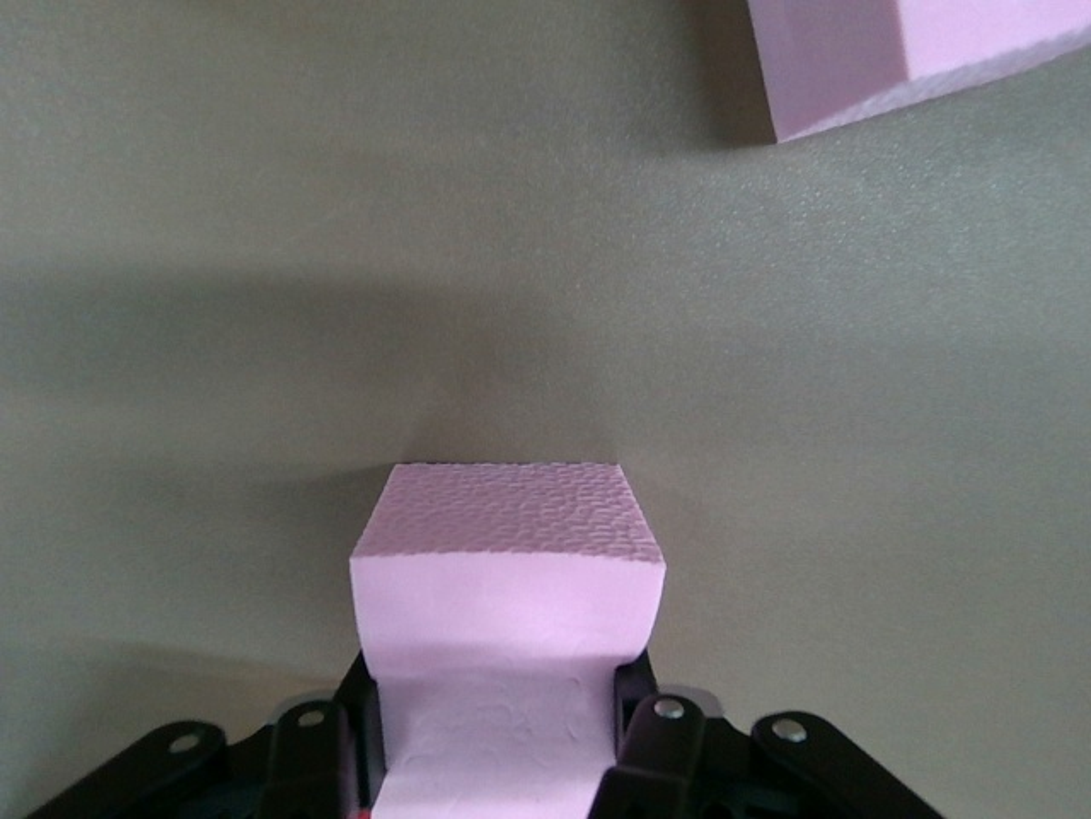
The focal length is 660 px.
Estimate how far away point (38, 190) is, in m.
0.164
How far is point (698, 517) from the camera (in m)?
0.184
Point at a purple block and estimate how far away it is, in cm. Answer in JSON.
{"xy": [508, 579], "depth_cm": 12.1}
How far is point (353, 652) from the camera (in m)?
0.192
